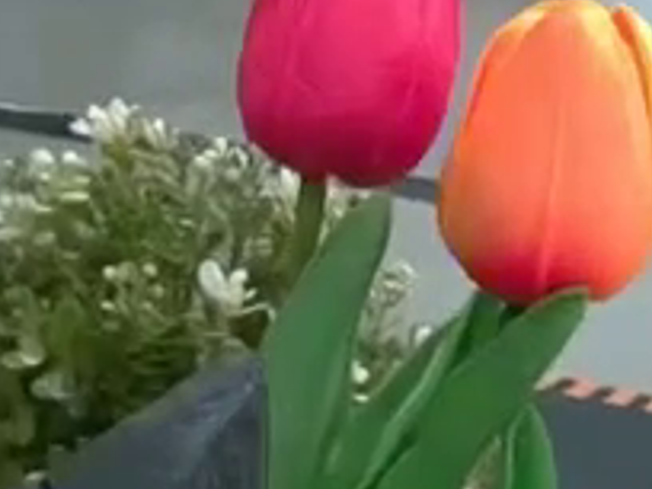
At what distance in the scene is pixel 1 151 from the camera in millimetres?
1902

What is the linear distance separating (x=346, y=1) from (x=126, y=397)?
0.383 feet

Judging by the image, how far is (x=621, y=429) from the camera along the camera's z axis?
61.09 inches

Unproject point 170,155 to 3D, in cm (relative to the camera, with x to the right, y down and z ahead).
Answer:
(-3.9, -2.3, 26.6)

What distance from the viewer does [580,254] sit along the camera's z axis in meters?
0.14

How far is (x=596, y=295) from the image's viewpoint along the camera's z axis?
0.14m

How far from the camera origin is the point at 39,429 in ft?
0.76

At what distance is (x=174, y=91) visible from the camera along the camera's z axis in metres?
2.09

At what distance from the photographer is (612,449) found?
4.996 ft

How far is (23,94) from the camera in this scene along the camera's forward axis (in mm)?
2033

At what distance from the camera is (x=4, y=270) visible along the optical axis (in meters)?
0.24

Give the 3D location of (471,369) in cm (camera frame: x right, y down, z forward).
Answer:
(2.2, 1.9, 15.4)

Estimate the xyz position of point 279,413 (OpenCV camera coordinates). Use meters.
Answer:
(-0.007, 0.028, 0.172)

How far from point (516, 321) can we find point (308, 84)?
4.5 centimetres
